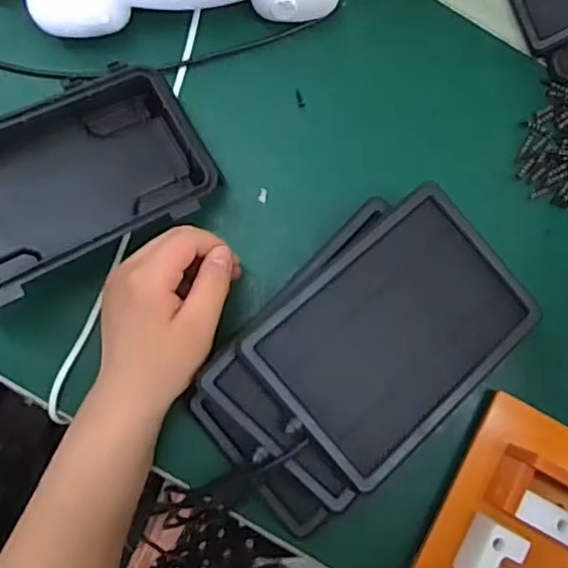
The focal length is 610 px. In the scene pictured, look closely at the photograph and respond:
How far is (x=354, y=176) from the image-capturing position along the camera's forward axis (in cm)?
43.8

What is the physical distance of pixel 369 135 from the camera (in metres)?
0.441

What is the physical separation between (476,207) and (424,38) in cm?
13.7

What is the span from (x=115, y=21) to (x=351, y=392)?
0.292 meters

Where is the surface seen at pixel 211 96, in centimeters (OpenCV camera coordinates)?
(-5.0, -13.6, 43.9)

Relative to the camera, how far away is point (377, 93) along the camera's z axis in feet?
1.455

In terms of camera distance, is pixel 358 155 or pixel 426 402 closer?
pixel 426 402

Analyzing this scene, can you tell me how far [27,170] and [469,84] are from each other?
318 millimetres

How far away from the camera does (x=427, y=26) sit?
0.447 meters

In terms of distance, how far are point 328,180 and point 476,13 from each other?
0.179m

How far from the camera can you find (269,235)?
433 mm

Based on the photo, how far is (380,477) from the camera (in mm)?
350

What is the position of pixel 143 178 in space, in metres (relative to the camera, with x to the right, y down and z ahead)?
(-0.094, -0.073, 0.427)

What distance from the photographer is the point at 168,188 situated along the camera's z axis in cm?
42.7

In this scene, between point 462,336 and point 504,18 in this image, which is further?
point 504,18

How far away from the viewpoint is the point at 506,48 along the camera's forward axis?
0.441m

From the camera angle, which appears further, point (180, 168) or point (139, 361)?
point (180, 168)

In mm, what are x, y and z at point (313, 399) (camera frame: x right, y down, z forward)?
(18, 66, 356)

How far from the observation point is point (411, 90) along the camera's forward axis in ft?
1.458

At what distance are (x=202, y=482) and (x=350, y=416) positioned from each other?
0.374 ft

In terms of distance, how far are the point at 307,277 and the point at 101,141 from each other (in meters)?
0.176
